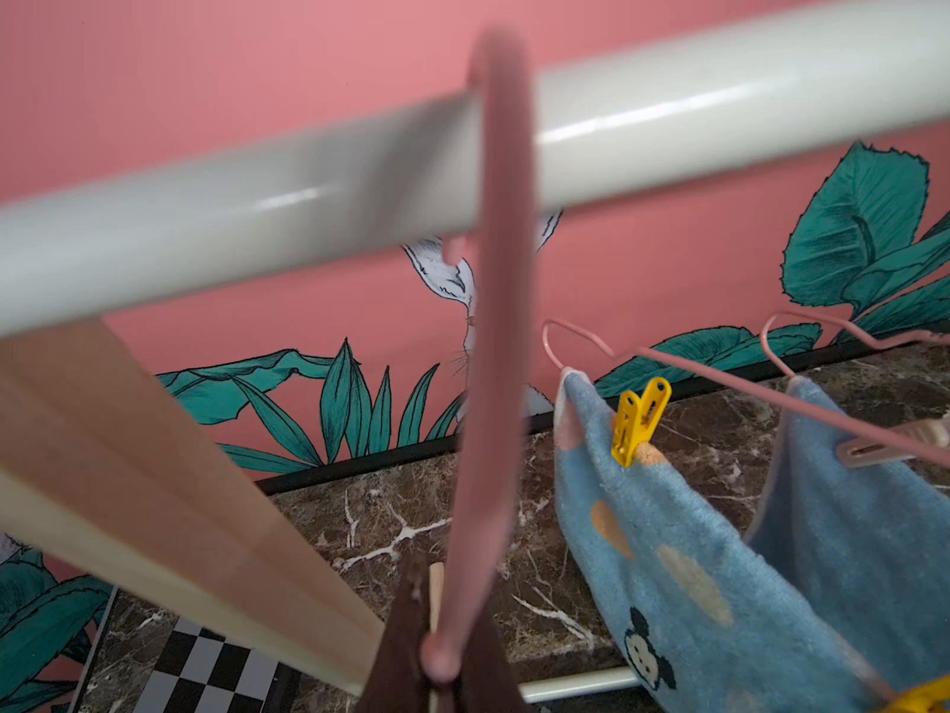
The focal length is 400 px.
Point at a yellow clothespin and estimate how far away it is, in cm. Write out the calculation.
Position in the image: (640, 409)
Edge pixels: (617, 460), (653, 378)
Size in pixels = sqrt((653 - 617)^2 + (460 - 378)^2) = 90 px
Actual size: about 5.0 cm
Distance = focal length * actual size / size in pixels = 400 * 5.0 / 90 = 22.2 cm
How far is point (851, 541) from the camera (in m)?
0.237
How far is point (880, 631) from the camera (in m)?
0.229
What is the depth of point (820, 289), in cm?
49.7
